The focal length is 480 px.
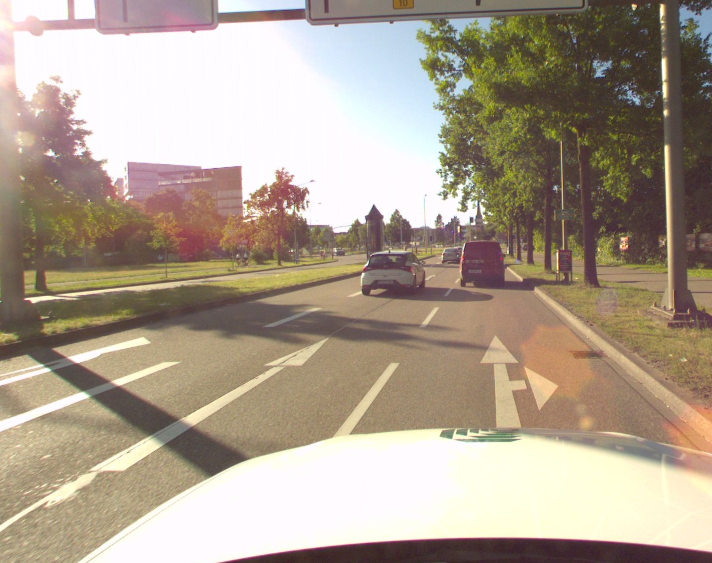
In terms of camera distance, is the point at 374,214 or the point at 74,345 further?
the point at 374,214

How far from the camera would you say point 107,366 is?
7710 mm

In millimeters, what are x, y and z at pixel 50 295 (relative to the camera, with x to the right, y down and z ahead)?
(-14303, 514, 28267)

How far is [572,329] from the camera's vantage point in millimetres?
8269

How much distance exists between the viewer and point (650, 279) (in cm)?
1526

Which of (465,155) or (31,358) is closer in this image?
(31,358)

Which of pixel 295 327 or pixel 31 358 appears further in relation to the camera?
pixel 295 327

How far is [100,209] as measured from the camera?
31690 mm

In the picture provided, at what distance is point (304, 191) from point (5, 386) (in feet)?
173

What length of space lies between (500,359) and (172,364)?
14.7 ft

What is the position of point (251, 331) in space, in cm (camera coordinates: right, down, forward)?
(-182, 89, 1002)

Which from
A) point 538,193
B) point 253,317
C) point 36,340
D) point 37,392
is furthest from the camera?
point 538,193

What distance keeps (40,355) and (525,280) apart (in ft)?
52.7

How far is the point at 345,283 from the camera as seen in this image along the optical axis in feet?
74.5

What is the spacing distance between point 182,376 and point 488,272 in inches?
507

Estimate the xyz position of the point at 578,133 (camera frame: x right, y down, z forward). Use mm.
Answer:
(6752, -4419, 13362)

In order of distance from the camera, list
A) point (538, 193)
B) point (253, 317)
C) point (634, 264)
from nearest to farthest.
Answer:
point (253, 317) → point (634, 264) → point (538, 193)

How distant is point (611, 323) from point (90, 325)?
9.58m

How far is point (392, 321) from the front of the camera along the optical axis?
10.3m

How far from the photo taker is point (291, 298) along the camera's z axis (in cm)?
1617

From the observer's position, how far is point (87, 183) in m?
29.0

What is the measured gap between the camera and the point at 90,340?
33.1ft

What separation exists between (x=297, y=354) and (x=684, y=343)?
542 centimetres
